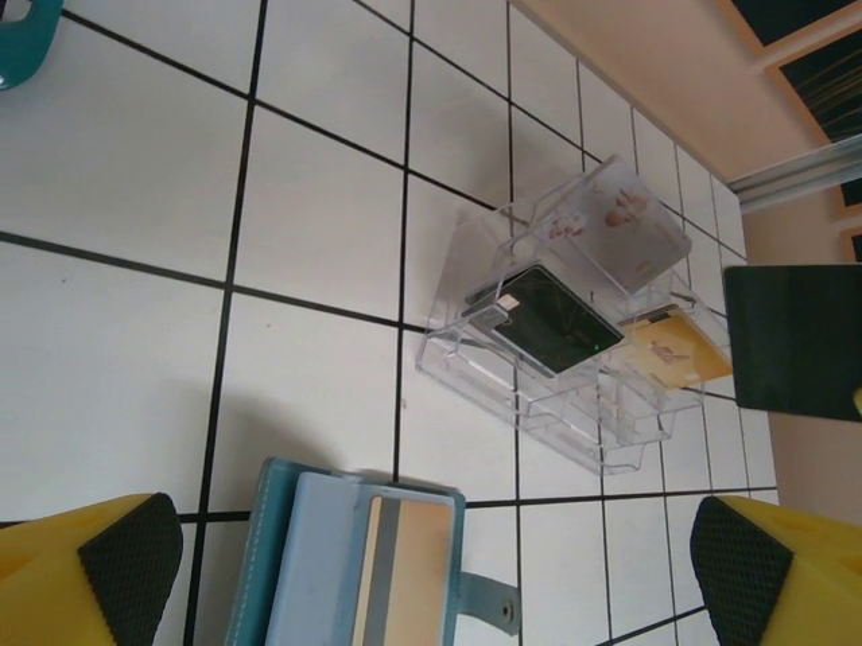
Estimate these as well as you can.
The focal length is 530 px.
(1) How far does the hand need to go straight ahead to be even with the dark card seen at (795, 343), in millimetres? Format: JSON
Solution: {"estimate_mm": 108}
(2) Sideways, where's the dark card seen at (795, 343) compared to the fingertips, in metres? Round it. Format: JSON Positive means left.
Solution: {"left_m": -0.14}
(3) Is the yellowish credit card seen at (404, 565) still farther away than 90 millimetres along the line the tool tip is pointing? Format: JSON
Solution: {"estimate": true}
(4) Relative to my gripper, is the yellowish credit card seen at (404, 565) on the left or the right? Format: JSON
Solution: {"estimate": "left"}
